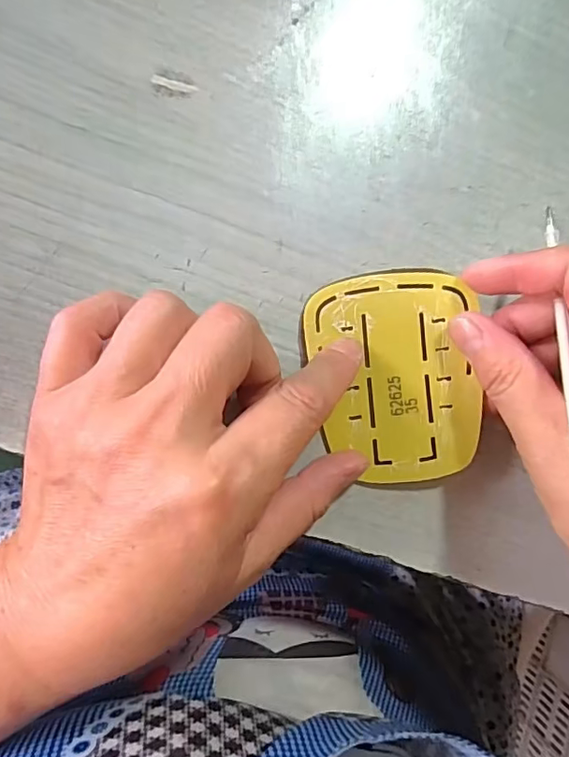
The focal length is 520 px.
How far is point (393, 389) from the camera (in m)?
0.211
